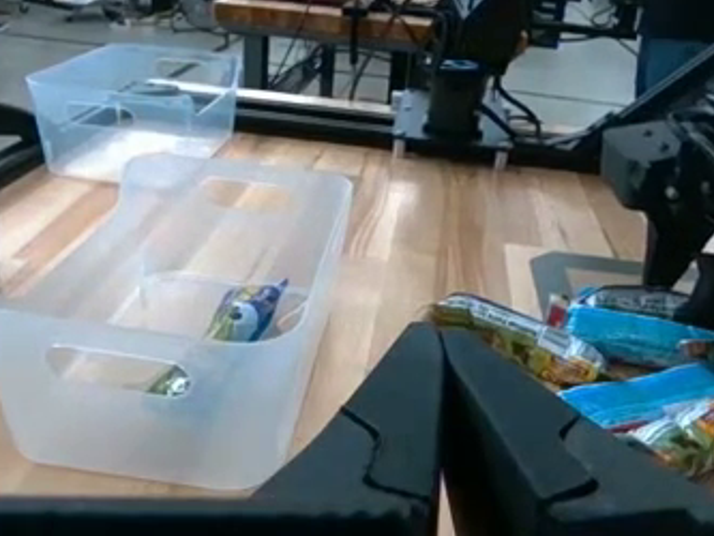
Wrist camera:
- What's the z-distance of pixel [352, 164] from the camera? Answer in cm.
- It's 70.3 centimetres away.
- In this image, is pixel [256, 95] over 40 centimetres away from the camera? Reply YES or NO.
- YES
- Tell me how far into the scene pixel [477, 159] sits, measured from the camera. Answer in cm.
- Maybe 73.6 centimetres.
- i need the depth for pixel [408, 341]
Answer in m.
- The camera is 0.096 metres from pixel [408, 341].
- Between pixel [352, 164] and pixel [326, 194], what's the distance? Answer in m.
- Approximately 0.279 metres.
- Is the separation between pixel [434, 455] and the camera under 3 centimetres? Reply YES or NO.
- NO
